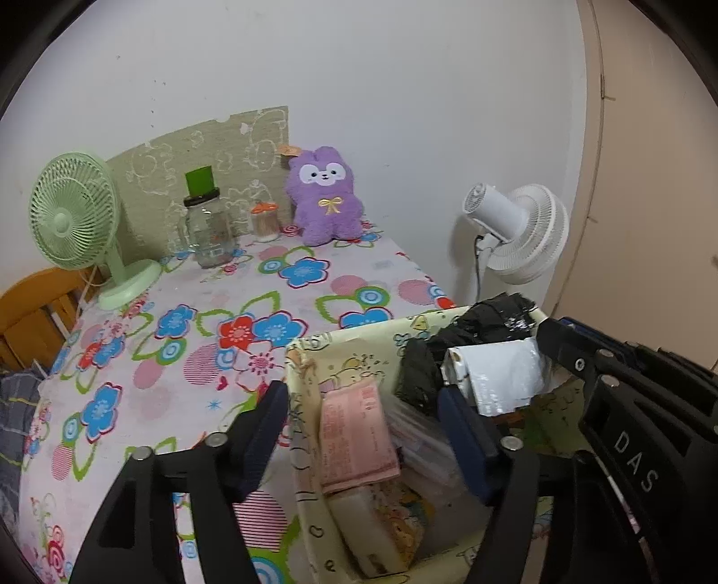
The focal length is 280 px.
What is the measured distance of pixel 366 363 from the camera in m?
0.186

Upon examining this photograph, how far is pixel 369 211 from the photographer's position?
66.6 centimetres

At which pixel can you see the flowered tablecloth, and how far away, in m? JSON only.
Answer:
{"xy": [180, 360], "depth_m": 0.290}

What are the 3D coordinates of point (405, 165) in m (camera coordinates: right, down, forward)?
(0.110, -0.371, 0.616)

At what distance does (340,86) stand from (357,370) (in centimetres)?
60.0

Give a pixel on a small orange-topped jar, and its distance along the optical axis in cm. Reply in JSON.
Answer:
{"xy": [265, 223], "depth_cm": 51.7}

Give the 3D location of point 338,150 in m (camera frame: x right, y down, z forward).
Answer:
(-0.054, -0.371, 0.548)

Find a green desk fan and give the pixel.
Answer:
(76, 216)

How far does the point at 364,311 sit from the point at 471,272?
2.259 feet

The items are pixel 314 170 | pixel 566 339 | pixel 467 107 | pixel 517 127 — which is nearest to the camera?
pixel 566 339

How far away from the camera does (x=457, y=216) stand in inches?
29.74

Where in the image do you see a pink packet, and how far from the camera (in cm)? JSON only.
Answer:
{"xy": [359, 440], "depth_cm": 13.7}

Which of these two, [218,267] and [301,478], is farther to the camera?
[218,267]

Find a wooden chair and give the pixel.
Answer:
[27, 310]

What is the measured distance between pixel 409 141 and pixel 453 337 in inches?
23.75

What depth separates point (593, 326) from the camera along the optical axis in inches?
33.36

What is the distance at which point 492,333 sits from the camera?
16.0cm

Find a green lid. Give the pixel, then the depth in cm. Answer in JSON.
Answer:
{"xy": [199, 181], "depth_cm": 38.1}

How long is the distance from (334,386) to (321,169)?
45.8cm

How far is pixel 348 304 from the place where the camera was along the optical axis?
0.365 meters

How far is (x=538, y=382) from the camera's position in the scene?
4.56 inches

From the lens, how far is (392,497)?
126 mm

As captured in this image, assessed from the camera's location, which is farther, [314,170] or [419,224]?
[419,224]
